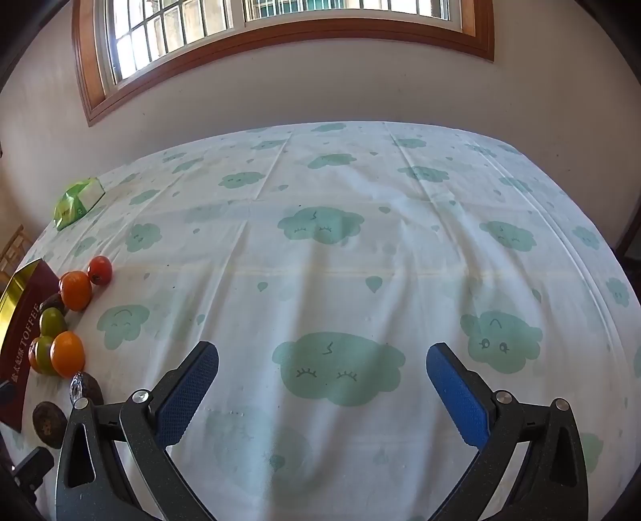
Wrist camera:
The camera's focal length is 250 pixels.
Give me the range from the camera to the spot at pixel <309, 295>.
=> 16.2 cm
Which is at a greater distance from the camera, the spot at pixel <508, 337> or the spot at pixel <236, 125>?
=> the spot at pixel <236, 125>
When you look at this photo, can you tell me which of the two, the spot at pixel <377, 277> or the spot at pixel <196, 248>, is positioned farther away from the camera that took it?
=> the spot at pixel <196, 248>
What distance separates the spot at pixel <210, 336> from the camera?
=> 14.6 cm
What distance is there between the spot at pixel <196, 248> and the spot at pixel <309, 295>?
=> 12.2 cm
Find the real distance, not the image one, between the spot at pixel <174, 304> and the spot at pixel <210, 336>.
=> 4.8 cm
